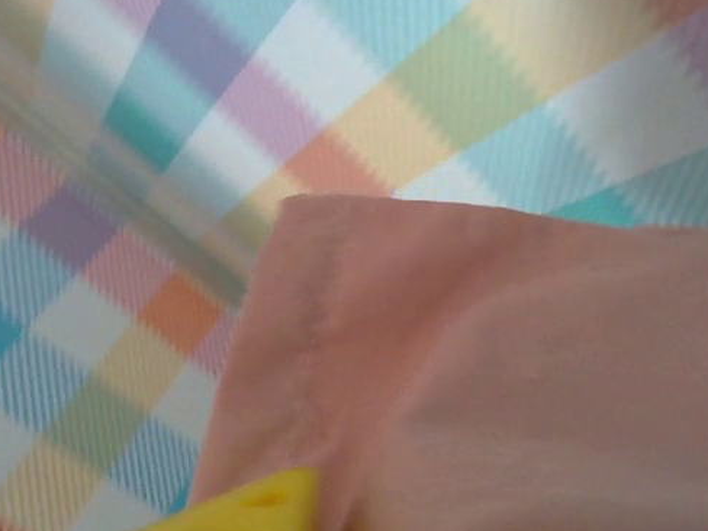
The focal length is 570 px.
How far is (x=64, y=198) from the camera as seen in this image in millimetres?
713

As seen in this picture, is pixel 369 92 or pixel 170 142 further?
pixel 170 142

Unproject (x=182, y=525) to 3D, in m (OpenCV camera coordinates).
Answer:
(-0.022, 0.033, 0.070)

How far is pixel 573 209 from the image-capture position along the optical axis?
18.50 inches

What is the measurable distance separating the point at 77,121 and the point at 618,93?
0.598 m

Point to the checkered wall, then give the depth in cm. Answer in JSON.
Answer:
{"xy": [182, 108], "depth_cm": 59.1}

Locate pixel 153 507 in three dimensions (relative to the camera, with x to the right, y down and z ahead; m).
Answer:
(-0.243, 0.292, 0.674)

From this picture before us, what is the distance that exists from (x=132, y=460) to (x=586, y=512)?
70.7 cm

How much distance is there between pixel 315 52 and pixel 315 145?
0.098 metres

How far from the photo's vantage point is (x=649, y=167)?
0.414 m

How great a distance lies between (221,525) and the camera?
0.070 meters

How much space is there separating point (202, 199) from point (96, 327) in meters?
0.204

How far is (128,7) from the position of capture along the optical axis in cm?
52.1

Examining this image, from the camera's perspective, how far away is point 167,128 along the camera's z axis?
2.056 feet

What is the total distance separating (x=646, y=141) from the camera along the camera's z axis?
0.400 m

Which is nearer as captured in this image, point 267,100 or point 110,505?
point 267,100

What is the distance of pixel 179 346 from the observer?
2.464ft

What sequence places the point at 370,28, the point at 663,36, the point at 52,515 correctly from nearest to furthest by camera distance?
the point at 663,36
the point at 370,28
the point at 52,515
